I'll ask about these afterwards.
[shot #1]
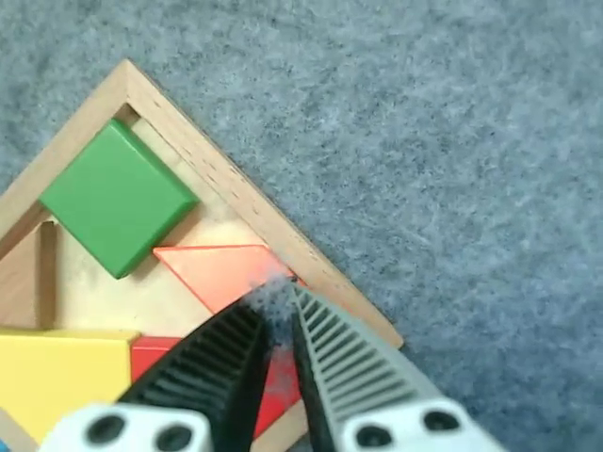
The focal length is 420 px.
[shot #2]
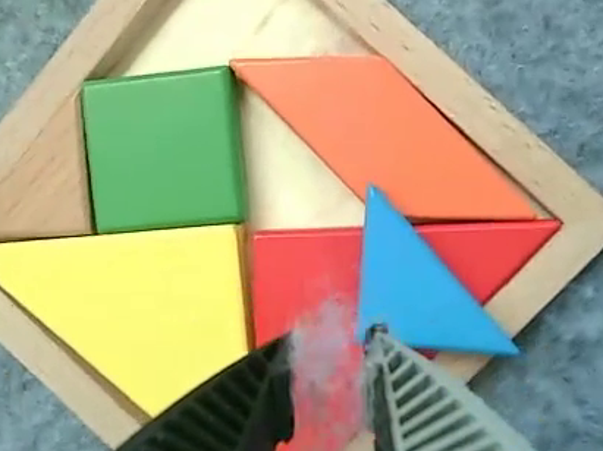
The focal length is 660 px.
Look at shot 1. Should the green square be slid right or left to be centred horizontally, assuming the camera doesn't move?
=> right
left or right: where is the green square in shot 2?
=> left
